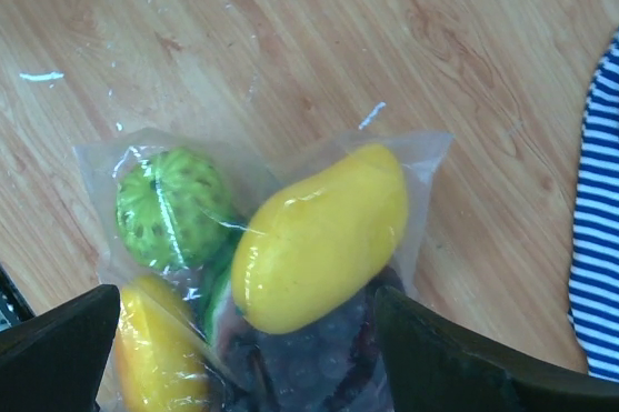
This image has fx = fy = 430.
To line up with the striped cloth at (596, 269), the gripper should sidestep right.
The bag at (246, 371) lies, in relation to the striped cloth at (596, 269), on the left side of it in the image.
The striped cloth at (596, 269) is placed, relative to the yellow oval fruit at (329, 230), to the right in this shot.
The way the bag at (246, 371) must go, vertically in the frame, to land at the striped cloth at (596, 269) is up.
